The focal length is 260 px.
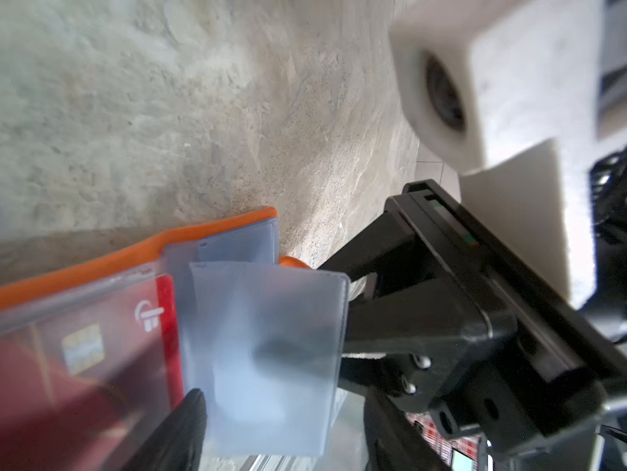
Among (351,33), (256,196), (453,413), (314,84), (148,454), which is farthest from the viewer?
(351,33)

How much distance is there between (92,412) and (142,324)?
24mm

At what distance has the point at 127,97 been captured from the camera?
0.077m

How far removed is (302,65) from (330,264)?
11.6cm

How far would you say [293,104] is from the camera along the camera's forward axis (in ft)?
0.521

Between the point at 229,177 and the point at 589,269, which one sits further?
the point at 229,177

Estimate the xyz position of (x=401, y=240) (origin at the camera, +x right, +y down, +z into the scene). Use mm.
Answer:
(35, 3, 112)

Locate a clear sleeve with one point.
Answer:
[267,358]

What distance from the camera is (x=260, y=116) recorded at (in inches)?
5.25

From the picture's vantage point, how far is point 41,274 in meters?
0.063

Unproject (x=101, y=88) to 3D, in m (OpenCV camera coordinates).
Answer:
(-0.061, -0.039, 0.071)

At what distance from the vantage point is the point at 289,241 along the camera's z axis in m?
0.177

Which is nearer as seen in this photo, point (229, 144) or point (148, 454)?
point (148, 454)

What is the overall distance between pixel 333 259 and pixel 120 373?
3.35 inches

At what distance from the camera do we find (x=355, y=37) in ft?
0.729

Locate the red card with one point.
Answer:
(23, 387)

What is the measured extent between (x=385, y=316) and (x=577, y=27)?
7.5 cm

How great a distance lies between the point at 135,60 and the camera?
78mm

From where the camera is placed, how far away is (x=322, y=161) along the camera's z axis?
20.4 centimetres
